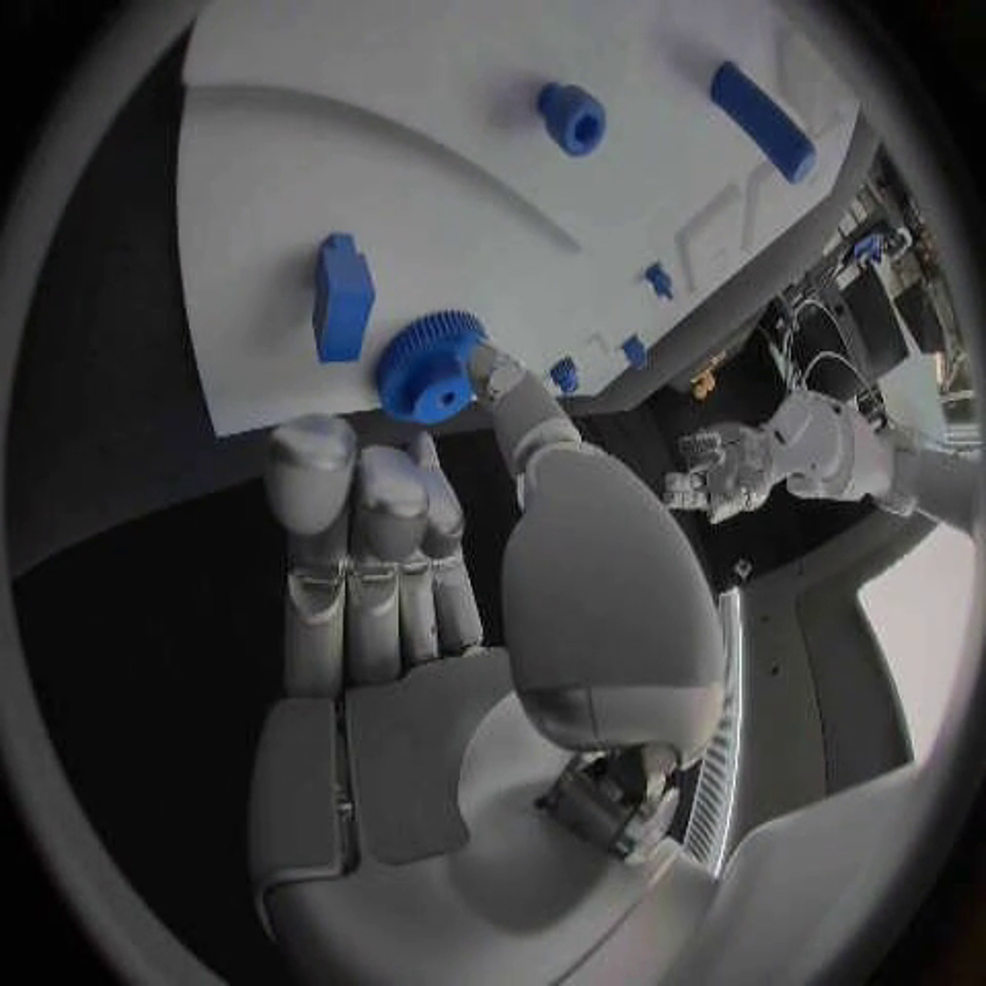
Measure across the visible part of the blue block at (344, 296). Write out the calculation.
Physical span ~ 3.2 cm
Endpoints: (341, 363), (347, 236)
Apparent span = sqrt((347 - 341)**2 + (363 - 236)**2) = 127 px
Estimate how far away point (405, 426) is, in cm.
19.6
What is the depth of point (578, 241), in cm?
9.6
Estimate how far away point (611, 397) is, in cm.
42.8
